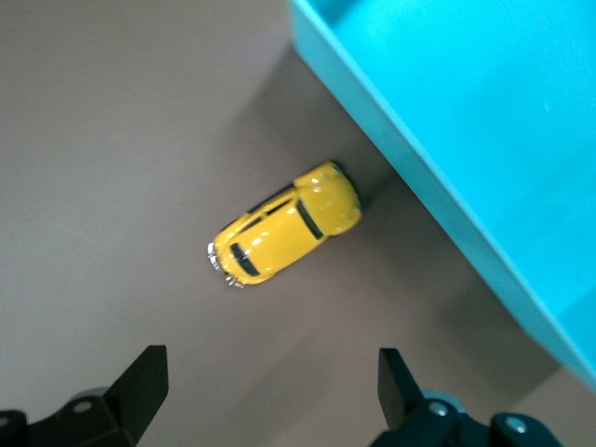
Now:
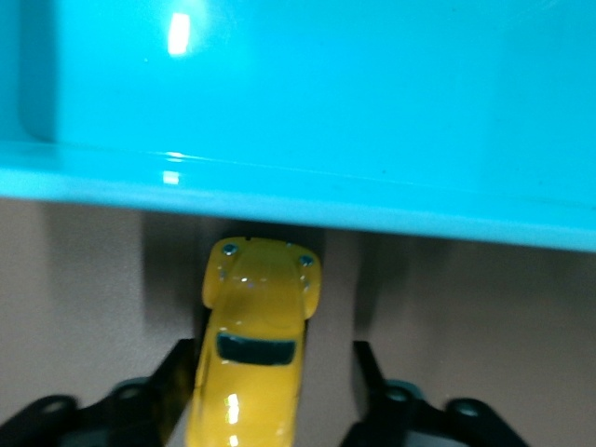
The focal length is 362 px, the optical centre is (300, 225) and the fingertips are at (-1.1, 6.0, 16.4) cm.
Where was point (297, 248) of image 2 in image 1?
[357, 200]
